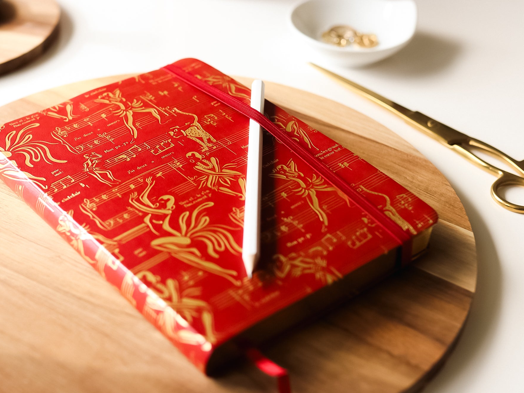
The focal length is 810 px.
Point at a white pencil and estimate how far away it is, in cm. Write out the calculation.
Location: (252, 184)
Opposite edges: (249, 276), (258, 79)
Span in the image = sqrt((258 - 249)**2 + (276 - 79)**2) = 197 px
Actual span ~ 10.6 cm
Distance from the camera = focal length * actual span / span in the image = 810 * 10.6 / 197 = 43.6 cm
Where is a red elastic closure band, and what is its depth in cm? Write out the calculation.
Location: (304, 157)
Opposite edges: (169, 64), (411, 242)
Span in the image = sqrt((411 - 169)**2 + (242 - 64)**2) = 300 px
Actual span ~ 17.0 cm
Distance from the camera = focal length * actual span / span in the image = 810 * 17.0 / 300 = 45.9 cm
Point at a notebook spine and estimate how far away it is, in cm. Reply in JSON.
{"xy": [94, 253], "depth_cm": 41.8}
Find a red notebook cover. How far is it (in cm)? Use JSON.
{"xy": [193, 201], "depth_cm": 43.6}
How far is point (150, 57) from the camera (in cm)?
66.9
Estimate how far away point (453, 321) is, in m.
0.409
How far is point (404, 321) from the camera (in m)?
0.407
